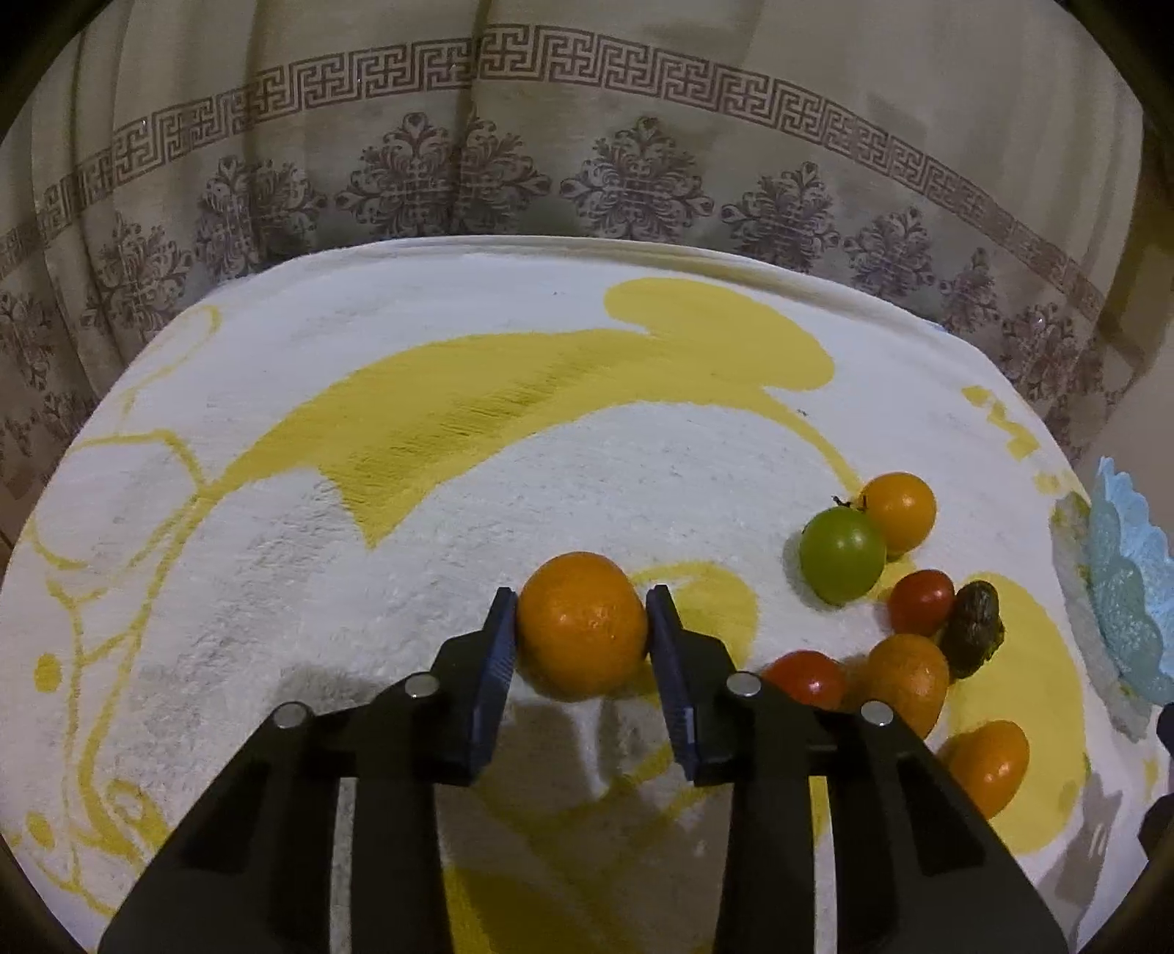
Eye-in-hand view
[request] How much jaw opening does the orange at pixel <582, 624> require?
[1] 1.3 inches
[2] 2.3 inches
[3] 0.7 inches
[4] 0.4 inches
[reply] [1] 1.3 inches
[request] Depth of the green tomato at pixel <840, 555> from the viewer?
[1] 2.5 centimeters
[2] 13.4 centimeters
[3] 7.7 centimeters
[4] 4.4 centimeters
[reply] [2] 13.4 centimeters
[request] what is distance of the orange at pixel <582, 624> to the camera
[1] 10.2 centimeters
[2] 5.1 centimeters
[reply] [1] 10.2 centimeters
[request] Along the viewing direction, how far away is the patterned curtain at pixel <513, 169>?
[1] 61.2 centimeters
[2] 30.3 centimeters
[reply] [2] 30.3 centimeters
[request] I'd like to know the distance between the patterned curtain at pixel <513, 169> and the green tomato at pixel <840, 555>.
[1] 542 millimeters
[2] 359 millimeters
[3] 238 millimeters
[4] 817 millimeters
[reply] [2] 359 millimeters
